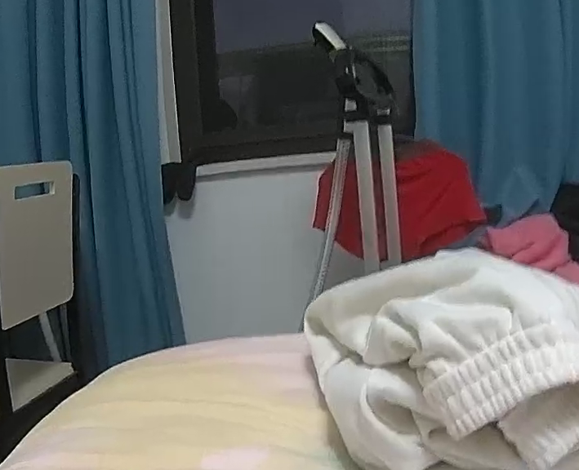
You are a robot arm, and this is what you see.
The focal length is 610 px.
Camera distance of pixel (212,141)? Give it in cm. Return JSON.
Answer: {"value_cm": 204.7}
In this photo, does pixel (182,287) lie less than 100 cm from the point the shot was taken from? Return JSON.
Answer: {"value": false}
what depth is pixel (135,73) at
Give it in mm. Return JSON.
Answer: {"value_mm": 1865}
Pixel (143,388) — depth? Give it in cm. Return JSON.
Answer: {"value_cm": 65.8}
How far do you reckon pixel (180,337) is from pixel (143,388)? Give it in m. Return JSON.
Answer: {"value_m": 1.360}
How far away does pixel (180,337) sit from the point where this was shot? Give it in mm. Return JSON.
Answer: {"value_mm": 1993}
